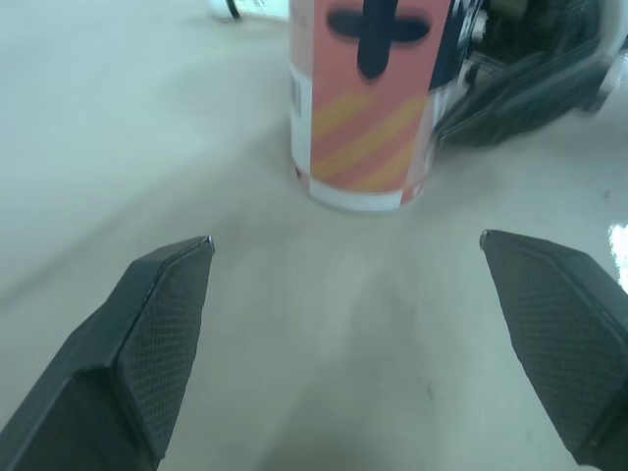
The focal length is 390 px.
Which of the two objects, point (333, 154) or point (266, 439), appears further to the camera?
point (333, 154)

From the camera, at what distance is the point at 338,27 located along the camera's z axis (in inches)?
4.71

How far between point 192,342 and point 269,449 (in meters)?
0.043

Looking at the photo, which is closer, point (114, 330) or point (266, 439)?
point (114, 330)

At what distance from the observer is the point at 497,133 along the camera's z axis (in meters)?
0.150

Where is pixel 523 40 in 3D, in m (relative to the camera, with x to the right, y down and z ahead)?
(0.092, -0.085, 0.169)

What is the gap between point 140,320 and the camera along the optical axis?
6.2cm

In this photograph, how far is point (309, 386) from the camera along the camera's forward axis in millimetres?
121

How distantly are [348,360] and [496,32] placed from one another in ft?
0.527

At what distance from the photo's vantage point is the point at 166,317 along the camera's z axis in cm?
7.0

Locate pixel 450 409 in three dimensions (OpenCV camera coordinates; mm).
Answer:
(42, 55, 119)

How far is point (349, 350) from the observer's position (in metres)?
0.132

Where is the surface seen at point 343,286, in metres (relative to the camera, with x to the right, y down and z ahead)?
(0.011, 0.020, 0.151)

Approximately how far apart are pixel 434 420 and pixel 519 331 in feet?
0.162

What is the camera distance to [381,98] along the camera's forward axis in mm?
132

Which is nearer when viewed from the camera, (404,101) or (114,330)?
(114,330)

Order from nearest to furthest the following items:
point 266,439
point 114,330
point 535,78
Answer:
point 114,330
point 266,439
point 535,78

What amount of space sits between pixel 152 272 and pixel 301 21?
0.100m

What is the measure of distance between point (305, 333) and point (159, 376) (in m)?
0.072

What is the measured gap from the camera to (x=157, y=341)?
0.067 meters

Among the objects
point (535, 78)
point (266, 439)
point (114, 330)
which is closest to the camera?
point (114, 330)

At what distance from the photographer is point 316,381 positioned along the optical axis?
4.84 inches
